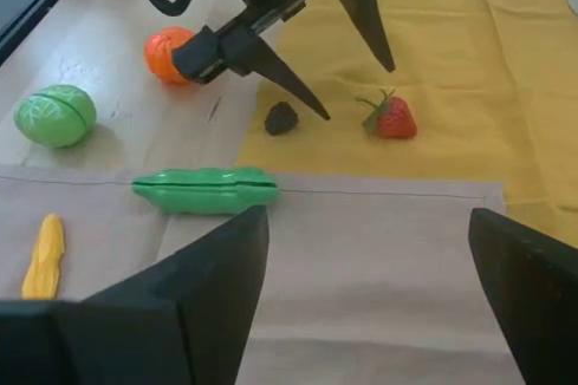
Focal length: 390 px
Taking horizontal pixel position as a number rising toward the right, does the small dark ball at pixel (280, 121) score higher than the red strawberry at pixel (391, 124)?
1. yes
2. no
2. no
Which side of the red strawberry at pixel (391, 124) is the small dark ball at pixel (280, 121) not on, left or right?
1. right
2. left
1. right
